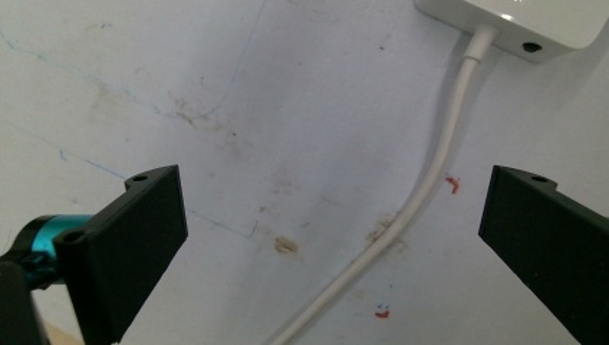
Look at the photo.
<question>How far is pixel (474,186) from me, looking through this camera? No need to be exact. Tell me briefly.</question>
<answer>Measured from the camera, pixel (474,186) is 19 cm away.</answer>
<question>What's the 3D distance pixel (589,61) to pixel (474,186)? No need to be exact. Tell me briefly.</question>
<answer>Going straight from pixel (589,61) to pixel (474,186) covers 9 cm.</answer>
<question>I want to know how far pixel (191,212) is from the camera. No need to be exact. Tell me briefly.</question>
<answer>The z-distance from the camera to pixel (191,212) is 21 cm.</answer>
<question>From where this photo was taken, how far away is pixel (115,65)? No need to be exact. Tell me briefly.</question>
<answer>From where the picture was taken, pixel (115,65) is about 20 cm away.</answer>
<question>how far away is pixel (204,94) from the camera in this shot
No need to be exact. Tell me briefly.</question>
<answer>From the viewpoint of this photo, pixel (204,94) is 20 cm away.</answer>
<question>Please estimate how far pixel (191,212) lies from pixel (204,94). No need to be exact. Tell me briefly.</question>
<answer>Pixel (191,212) and pixel (204,94) sit about 8 cm from each other.</answer>
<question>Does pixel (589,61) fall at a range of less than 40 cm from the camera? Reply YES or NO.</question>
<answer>YES</answer>
